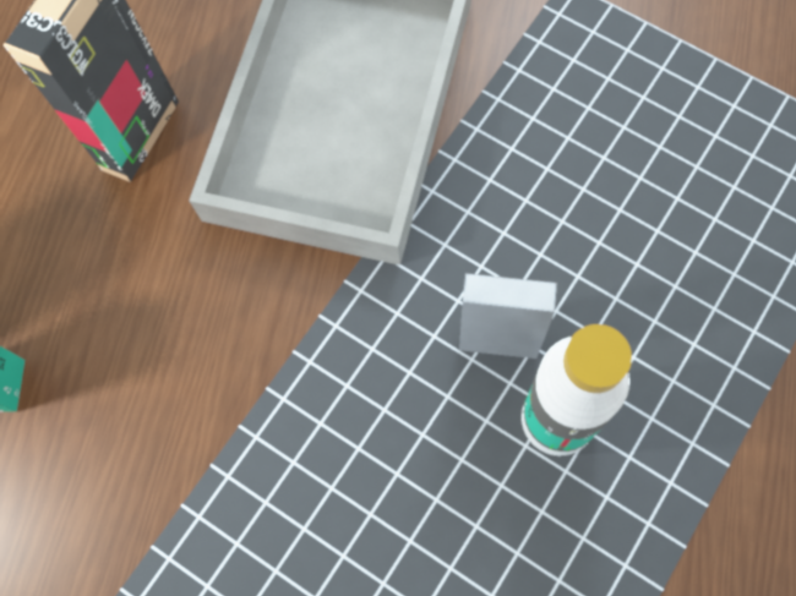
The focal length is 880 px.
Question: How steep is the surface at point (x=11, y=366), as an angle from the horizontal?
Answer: 90°

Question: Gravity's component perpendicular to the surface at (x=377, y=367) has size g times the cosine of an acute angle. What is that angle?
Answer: 0°

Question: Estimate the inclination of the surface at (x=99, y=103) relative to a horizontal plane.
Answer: 90°

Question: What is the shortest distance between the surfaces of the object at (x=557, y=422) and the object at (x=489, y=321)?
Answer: 0.7 in

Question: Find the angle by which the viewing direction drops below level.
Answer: 71°

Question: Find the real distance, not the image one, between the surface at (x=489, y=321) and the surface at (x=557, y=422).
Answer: 2.8 in

